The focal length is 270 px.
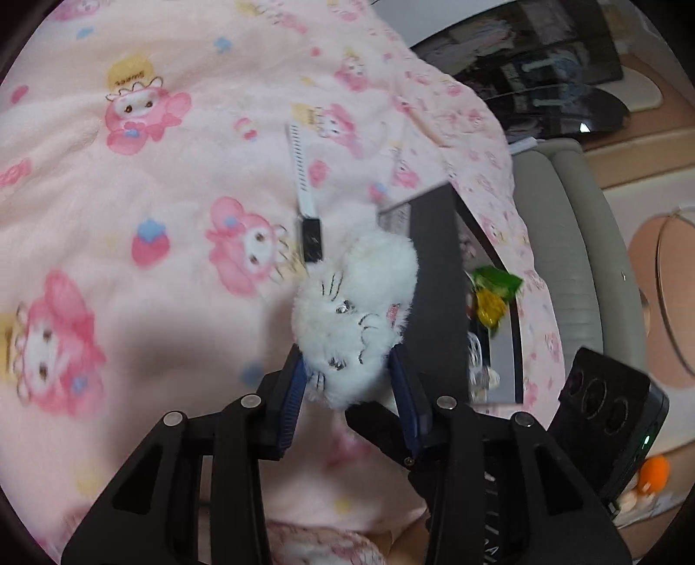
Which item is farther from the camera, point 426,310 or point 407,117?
point 407,117

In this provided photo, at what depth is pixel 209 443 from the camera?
65mm

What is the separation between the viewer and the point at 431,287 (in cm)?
24.3

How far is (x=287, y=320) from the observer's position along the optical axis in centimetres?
19.9

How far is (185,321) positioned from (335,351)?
0.321 feet

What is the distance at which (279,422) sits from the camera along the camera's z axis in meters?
0.07

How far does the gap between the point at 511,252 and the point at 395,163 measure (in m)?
0.39

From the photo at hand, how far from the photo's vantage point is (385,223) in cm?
32.6

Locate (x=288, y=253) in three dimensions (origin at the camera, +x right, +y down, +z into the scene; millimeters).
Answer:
(-47, -27, 218)

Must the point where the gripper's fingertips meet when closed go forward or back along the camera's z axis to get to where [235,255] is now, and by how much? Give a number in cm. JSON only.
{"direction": "forward", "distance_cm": 5.1}

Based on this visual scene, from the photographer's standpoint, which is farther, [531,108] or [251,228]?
[531,108]

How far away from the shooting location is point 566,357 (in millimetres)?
631

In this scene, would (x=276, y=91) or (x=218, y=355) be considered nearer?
(x=218, y=355)

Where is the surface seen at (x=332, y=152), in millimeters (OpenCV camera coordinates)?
(-15, -149, 275)

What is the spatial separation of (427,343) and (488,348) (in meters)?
0.25

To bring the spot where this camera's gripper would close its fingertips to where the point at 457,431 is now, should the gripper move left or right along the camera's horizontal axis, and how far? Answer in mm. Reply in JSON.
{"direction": "right", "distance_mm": 33}

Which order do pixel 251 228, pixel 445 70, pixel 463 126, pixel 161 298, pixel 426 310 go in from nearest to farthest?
pixel 161 298 < pixel 251 228 < pixel 426 310 < pixel 463 126 < pixel 445 70

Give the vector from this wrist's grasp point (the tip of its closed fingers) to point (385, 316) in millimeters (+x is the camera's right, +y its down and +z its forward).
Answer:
(20, -20, 1)

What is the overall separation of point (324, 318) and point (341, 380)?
3.0 centimetres

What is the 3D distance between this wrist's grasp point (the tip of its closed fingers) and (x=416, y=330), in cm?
12.4

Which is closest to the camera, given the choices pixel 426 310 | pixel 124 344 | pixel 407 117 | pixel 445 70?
pixel 124 344

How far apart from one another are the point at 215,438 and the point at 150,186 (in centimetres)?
17.1

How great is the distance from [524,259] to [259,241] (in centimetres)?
81.8

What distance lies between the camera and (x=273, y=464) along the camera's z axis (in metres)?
0.15

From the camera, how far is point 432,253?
10.14 inches

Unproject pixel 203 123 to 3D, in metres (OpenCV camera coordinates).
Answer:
(-0.123, -0.140, 0.177)

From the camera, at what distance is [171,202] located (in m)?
0.15
